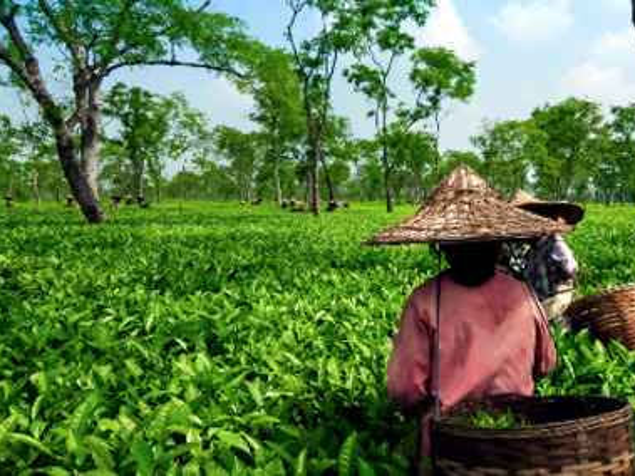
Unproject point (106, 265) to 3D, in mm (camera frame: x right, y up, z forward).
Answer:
(-3183, -424, 9937)

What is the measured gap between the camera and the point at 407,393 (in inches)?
126

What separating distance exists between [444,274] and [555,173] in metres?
61.8

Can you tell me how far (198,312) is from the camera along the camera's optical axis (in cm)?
632

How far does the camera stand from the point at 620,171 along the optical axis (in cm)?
7585

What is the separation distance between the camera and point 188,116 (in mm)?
69849

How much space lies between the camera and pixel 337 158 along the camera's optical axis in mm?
66544

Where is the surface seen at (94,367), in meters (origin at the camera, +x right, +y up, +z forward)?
(-1.53, -0.90, 4.52)

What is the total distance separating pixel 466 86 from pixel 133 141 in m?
30.5

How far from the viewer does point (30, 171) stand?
3096 inches

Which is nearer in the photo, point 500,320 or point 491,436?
point 491,436

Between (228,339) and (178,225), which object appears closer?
(228,339)

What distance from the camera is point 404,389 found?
320 centimetres

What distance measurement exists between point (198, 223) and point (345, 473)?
21213 mm

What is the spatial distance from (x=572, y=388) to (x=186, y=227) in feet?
56.4

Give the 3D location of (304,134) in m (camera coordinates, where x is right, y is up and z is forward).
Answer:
(-1.23, 11.12, 67.58)

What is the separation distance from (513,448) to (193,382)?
8.82 feet

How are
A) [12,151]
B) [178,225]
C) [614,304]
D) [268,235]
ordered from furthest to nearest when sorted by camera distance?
[12,151]
[178,225]
[268,235]
[614,304]

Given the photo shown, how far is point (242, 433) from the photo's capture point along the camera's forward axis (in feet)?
11.2

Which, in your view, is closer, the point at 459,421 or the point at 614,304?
the point at 459,421

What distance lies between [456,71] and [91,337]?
40.0 metres

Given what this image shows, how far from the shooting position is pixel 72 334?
5618mm

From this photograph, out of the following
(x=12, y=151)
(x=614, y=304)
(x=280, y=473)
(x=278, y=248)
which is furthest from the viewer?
(x=12, y=151)
